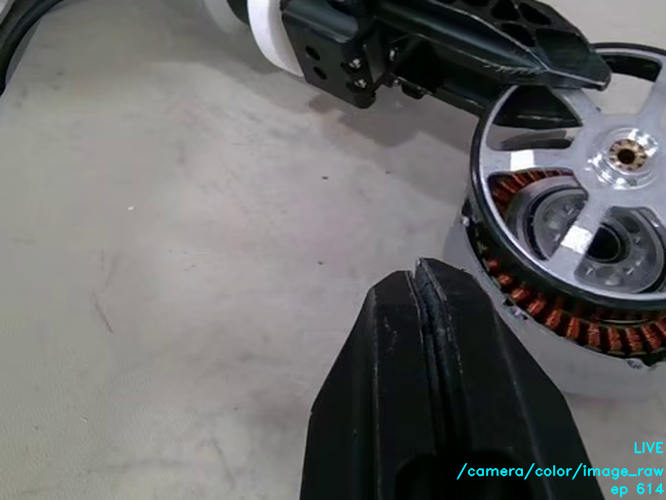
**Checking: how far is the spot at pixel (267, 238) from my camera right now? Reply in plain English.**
It's 19.5 cm away.

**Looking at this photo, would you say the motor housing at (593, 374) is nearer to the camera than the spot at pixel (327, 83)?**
yes

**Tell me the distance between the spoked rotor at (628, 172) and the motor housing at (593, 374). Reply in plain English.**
5.6 cm

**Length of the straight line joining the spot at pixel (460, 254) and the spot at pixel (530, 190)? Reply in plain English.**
Straight line: 3.0 cm.

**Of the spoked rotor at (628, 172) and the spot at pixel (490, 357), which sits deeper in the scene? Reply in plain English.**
The spoked rotor at (628, 172), I'd say.

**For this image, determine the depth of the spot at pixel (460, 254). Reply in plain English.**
About 17.4 cm.

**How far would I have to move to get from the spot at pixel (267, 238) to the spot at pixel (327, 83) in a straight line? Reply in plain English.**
I'd say 5.9 cm.

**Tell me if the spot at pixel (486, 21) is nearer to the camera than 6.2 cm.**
no

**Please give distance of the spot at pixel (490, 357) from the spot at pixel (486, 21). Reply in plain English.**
It comes to 10.6 cm.

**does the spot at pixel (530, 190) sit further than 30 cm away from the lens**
no

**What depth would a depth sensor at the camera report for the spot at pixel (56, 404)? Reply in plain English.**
15.9 cm, roughly.

